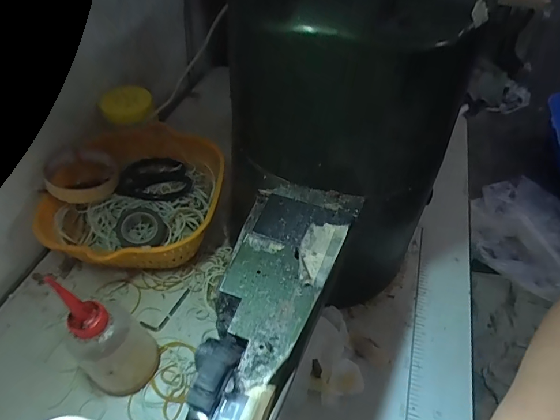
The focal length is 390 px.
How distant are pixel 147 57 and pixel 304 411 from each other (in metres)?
0.561

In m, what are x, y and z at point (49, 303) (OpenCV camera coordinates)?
(-0.263, 0.106, 0.441)

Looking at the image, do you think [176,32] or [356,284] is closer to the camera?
[356,284]

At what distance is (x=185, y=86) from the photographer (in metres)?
0.732

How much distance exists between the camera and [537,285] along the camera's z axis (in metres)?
1.263

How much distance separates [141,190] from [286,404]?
30.4cm

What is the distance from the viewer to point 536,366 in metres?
0.250

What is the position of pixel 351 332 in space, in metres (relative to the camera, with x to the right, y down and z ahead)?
(0.080, 0.137, 0.432)

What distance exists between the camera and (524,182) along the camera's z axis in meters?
1.527

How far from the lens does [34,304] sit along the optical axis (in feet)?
1.441

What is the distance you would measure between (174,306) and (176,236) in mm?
82

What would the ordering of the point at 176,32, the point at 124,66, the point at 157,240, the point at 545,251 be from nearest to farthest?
the point at 157,240
the point at 124,66
the point at 176,32
the point at 545,251

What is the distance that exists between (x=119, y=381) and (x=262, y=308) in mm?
217

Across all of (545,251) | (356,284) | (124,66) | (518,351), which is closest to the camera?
(356,284)

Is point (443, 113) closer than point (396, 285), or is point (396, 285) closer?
point (443, 113)

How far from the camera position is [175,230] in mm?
472

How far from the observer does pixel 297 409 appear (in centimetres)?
38.2

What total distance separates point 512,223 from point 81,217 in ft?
4.651

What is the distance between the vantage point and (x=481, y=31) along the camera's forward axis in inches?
9.69

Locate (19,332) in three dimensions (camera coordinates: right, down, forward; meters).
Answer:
(-0.281, 0.132, 0.418)

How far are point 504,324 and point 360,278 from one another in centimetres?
96.5

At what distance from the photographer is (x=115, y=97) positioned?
543mm
